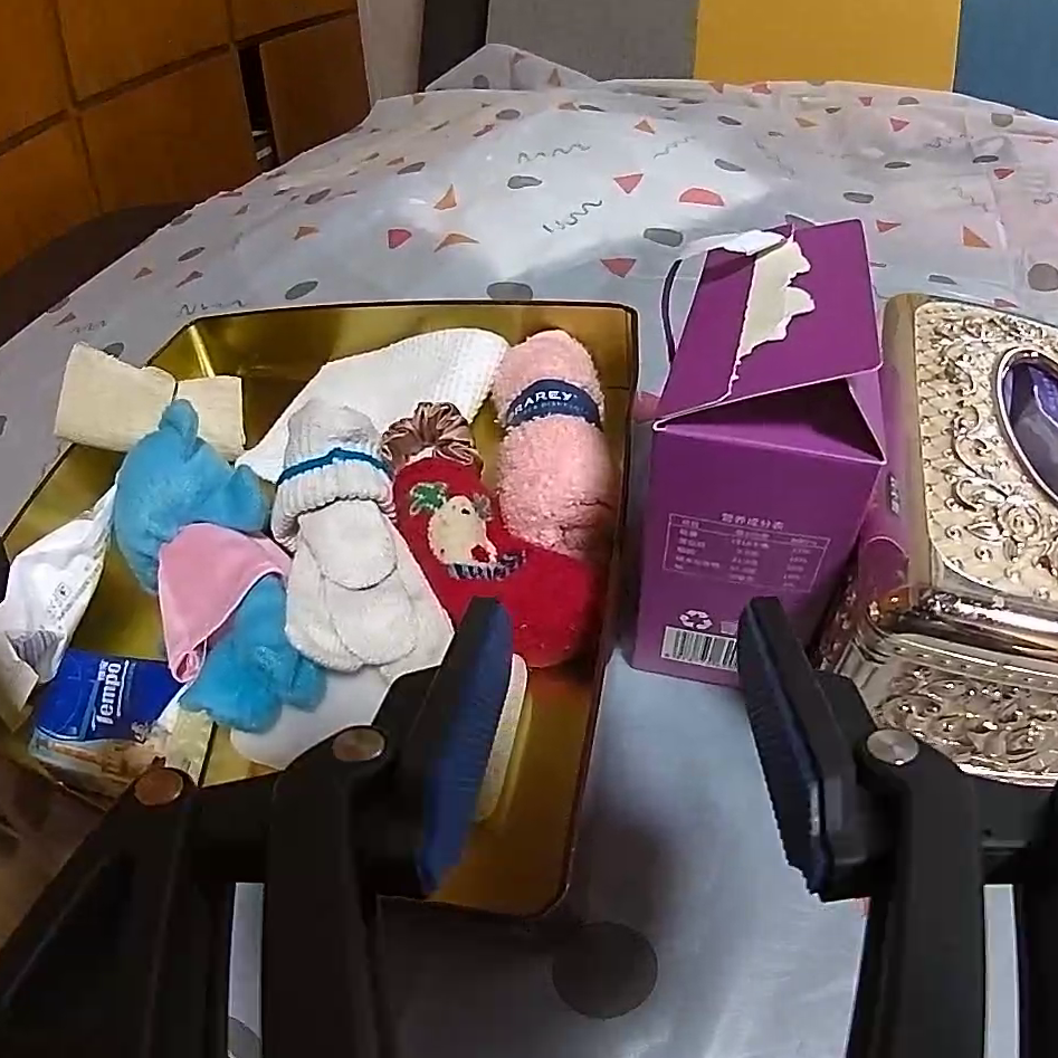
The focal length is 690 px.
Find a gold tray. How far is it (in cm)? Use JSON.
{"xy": [516, 858], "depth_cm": 18.0}
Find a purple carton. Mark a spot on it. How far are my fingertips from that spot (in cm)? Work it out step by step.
Where the fingertips would meet: pixel (627, 619), depth ≈ 12.9 cm
Purple carton: pixel (764, 439), depth ≈ 16.4 cm
Ahead = object depth - fingertip depth = 16.4 - 12.9 = 3.5 cm
Right of the fingertips ≈ 3.3 cm
Down from the fingertips ≈ -3.4 cm
Total distance = √(ahead² + right² + down²) = √(3.5² + 3.3² + (-3.4)²) = 5.9 cm
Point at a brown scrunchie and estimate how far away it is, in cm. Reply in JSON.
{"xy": [436, 423], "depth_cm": 28.6}
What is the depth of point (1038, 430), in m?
0.190
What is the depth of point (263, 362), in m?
0.380
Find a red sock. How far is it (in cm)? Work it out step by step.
Location: (448, 520)
Opposite edges: (393, 482), (582, 645)
Size in pixels = √((582 - 393)² + (645 - 482)²) = 250 px
Physical size ≈ 8.9 cm
Distance = focal length · physical size / size in pixels = 690 · 8.9 / 250 = 24.6 cm
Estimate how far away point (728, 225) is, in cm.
54.4
